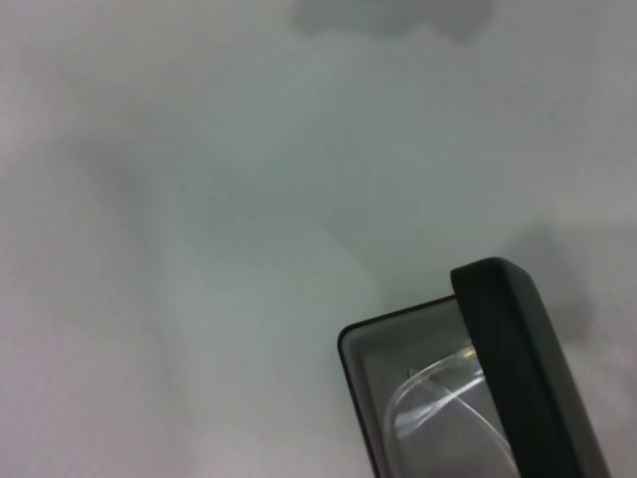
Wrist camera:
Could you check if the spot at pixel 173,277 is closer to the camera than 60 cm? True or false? True
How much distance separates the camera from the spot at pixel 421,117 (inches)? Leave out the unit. 12
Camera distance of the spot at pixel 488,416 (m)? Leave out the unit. 0.25
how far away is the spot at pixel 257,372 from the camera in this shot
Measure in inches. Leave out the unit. 11
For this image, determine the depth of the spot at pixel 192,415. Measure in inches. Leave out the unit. 10
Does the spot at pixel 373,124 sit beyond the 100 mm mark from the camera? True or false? True
